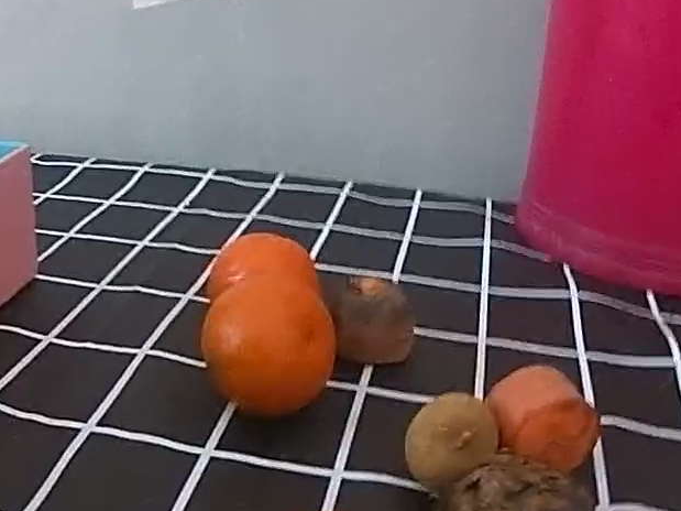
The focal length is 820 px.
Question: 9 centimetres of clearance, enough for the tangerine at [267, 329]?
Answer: yes

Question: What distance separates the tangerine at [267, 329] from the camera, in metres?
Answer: 0.239 metres

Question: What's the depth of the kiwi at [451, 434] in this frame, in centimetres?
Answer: 21.9 centimetres

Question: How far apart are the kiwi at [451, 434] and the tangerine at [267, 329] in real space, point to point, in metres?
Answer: 0.062 metres

